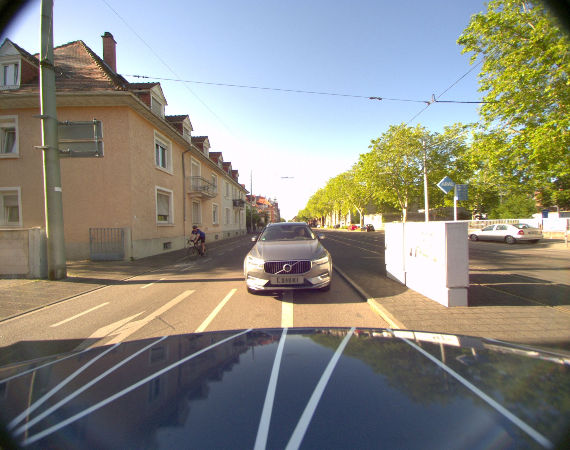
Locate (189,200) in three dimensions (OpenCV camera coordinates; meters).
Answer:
(-7.17, -1.96, 14.87)

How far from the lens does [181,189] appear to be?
1380cm

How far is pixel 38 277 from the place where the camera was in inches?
230

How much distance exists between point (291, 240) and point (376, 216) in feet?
146

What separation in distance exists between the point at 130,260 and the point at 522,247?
22.6 meters

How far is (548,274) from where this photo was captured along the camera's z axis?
557 centimetres

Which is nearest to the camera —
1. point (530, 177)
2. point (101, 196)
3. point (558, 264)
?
point (558, 264)

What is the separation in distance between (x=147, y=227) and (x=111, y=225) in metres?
1.41

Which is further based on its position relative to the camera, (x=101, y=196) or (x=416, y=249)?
(x=101, y=196)

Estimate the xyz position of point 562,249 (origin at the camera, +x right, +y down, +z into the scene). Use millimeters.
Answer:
(15644, 1254, 11328)

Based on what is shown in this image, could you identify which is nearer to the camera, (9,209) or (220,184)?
(9,209)

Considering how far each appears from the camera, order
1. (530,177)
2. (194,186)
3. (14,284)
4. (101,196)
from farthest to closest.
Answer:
(530,177) > (194,186) > (101,196) > (14,284)

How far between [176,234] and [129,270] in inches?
208

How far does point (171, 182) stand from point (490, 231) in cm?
2310

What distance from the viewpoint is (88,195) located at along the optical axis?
362 inches

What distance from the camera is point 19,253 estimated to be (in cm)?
580

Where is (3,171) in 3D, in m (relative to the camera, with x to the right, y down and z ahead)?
(-13.03, -2.56, 9.21)

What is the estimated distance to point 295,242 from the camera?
5507 millimetres

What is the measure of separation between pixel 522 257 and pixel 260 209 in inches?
2450

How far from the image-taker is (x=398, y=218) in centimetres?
4352

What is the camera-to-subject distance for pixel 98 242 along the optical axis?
9266 mm

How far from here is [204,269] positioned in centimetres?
811

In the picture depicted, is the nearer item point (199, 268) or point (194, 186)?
point (199, 268)
